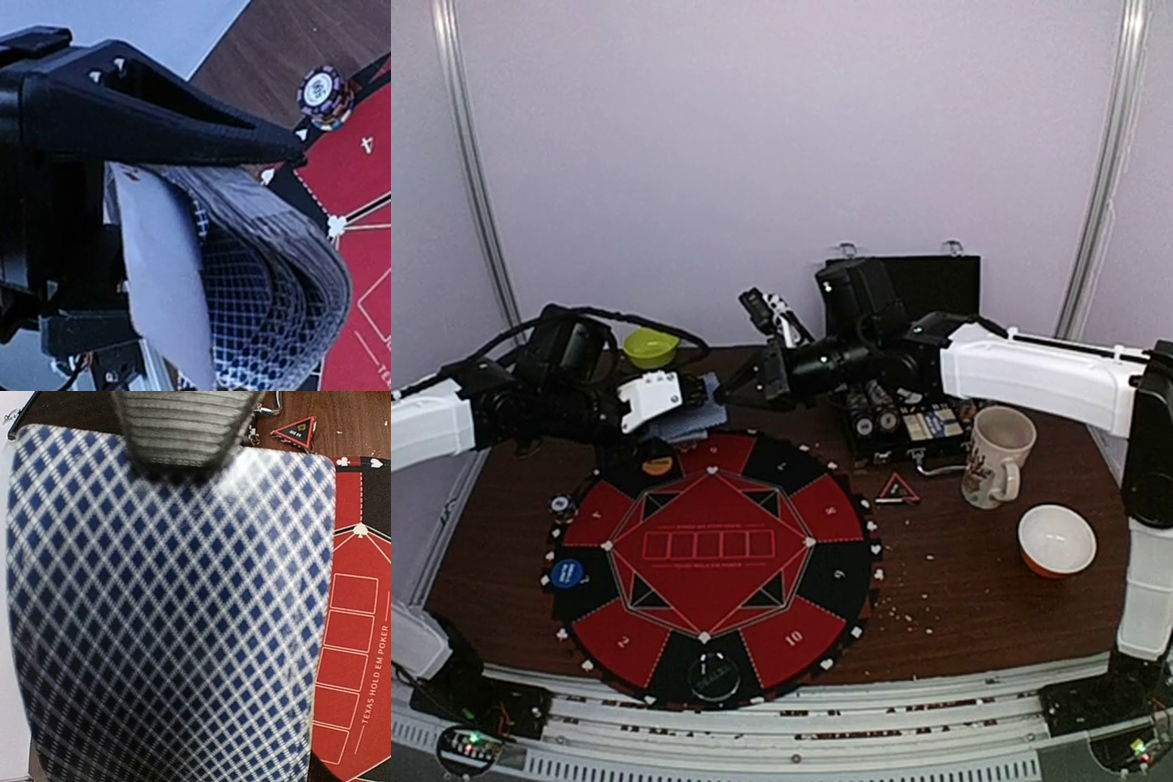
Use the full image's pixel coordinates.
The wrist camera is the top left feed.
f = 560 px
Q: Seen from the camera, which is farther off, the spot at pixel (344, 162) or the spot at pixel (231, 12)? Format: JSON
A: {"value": "spot at pixel (231, 12)"}
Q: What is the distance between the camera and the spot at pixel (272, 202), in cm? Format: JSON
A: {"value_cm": 13.4}
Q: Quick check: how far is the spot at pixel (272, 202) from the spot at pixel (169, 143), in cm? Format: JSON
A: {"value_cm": 3.4}
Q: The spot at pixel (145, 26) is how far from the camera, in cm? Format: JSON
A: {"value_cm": 61.6}
